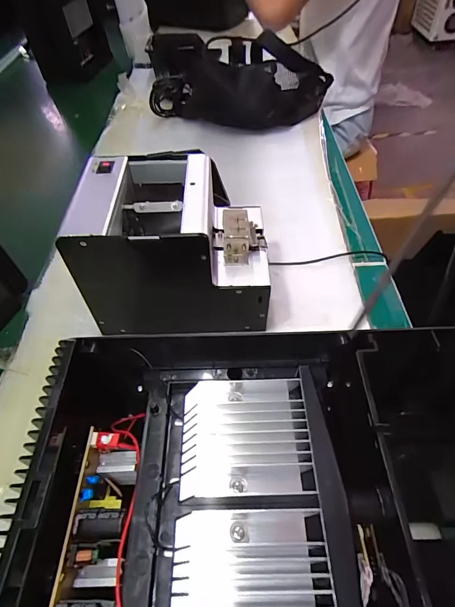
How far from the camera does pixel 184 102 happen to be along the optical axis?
2.392 ft

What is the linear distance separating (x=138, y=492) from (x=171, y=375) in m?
0.08

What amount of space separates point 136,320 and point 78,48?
92.1 cm

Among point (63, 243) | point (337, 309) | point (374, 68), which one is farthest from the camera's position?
point (374, 68)

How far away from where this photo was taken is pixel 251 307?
1.170ft

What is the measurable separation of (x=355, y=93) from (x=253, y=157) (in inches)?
26.57

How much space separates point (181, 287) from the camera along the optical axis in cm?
33.5

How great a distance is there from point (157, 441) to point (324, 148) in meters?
0.59

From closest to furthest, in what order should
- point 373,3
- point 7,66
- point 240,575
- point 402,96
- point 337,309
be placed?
1. point 240,575
2. point 337,309
3. point 373,3
4. point 7,66
5. point 402,96

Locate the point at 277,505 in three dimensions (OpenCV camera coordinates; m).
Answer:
(0.026, 0.103, 0.182)

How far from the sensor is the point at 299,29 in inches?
35.34

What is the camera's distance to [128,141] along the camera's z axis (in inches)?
25.70

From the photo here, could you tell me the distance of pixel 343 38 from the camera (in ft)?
3.05

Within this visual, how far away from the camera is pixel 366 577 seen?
201 millimetres

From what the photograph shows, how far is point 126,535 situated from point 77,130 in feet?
3.41

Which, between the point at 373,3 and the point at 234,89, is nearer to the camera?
the point at 234,89

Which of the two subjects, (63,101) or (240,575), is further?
(63,101)

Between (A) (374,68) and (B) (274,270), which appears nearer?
(B) (274,270)

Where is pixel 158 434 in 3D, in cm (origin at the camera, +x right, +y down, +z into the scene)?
(-4.4, 8.4, 22.9)

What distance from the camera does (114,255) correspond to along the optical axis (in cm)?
29.9

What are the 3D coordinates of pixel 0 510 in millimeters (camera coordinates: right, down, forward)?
(-183, 167, 286)

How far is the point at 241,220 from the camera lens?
35.9 cm

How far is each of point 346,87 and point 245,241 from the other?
3.176 feet
